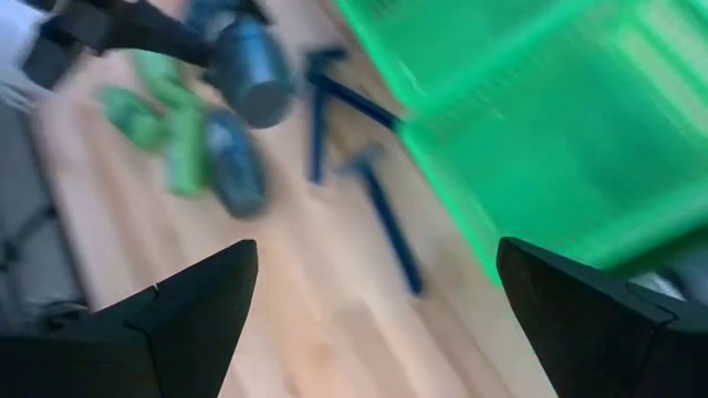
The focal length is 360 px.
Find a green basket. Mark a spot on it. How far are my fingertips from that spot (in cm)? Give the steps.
Where the fingertips would meet: pixel (388, 260), depth: about 10.9 cm
Green basket: pixel (559, 147), depth: about 22.9 cm
Forward = object depth - fingertip depth = 22.9 - 10.9 = 12.0 cm
Right of the fingertips: about 12.1 cm
Down from the fingertips: about -5.1 cm
Distance = sqrt(forward^2 + right^2 + down^2) = sqrt(12.0^2 + 12.1^2 + (-5.1)^2) = 17.8 cm
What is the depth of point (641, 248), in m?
0.165
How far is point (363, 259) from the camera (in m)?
0.275
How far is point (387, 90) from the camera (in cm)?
28.1
